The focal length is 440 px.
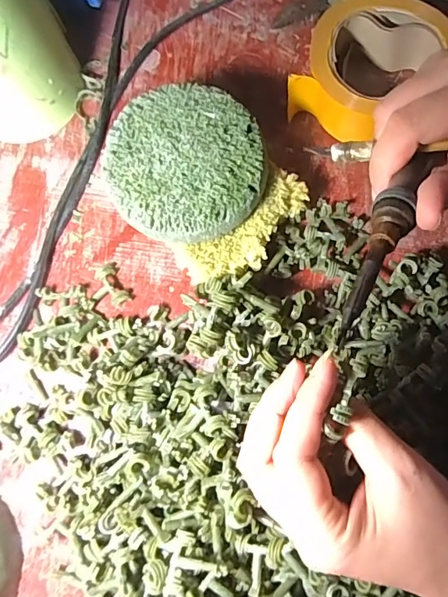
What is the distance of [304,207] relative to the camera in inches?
12.43

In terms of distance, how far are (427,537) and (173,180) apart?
238 mm

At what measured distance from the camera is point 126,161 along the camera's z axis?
0.300m

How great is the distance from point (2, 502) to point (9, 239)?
0.620 ft

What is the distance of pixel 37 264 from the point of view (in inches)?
14.03

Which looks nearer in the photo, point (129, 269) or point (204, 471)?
point (204, 471)

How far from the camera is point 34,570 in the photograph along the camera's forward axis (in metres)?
0.322

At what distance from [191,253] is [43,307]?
0.123 m

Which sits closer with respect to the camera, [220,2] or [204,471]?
[204,471]

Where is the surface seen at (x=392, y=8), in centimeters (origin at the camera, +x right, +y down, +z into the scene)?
(12.7, -21.3, 30.9)

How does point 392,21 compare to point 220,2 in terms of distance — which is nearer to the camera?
point 392,21

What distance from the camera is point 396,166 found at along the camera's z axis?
8.34 inches

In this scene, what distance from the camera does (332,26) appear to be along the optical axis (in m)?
0.317

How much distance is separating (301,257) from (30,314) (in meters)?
0.203

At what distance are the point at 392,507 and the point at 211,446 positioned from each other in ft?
0.371

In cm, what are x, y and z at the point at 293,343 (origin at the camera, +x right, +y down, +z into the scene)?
(5.0, 3.0, 29.2)

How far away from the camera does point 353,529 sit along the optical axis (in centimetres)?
18.3

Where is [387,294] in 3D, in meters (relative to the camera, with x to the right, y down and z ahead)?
(0.115, -0.003, 0.290)

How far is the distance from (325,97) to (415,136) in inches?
5.16

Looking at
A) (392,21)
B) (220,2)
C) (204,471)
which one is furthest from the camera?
(220,2)

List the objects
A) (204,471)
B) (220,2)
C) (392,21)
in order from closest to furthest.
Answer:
(204,471), (392,21), (220,2)

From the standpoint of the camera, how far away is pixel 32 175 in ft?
1.250

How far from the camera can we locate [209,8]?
38.1cm
